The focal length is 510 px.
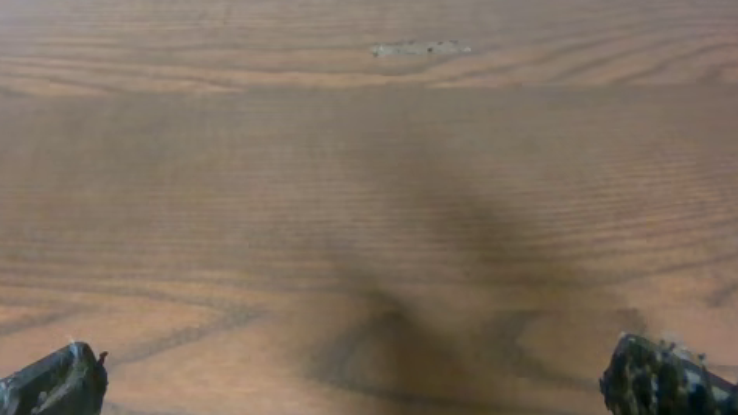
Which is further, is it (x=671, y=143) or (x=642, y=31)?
(x=642, y=31)

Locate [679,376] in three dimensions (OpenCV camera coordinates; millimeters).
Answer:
(47, 26, 78)

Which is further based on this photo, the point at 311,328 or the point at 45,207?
the point at 45,207

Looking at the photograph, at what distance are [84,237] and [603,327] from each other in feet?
1.058

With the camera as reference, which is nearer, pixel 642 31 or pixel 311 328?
pixel 311 328

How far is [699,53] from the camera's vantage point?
0.416 metres

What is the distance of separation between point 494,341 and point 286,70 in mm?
257

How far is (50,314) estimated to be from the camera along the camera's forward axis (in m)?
0.290

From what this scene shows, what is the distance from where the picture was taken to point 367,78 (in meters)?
0.398

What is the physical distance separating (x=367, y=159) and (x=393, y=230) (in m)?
0.060

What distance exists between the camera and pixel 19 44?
42.0 centimetres

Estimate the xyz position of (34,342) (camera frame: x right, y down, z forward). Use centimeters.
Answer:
(-19.3, 7.8, 28.0)

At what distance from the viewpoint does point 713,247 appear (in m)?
0.320

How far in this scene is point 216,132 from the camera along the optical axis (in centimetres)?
36.7

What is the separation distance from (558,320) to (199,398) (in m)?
0.204

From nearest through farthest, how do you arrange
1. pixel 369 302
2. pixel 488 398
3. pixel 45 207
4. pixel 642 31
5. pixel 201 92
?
pixel 488 398 < pixel 369 302 < pixel 45 207 < pixel 201 92 < pixel 642 31

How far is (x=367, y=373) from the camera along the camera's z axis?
27.5cm

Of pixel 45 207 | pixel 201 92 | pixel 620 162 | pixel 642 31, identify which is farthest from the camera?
pixel 642 31

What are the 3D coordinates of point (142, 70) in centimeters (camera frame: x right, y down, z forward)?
(-18.6, -11.2, 40.2)

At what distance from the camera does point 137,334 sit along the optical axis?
0.284 metres

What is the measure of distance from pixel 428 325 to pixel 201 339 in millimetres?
130

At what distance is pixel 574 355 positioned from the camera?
0.926ft

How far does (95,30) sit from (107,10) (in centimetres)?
2.9
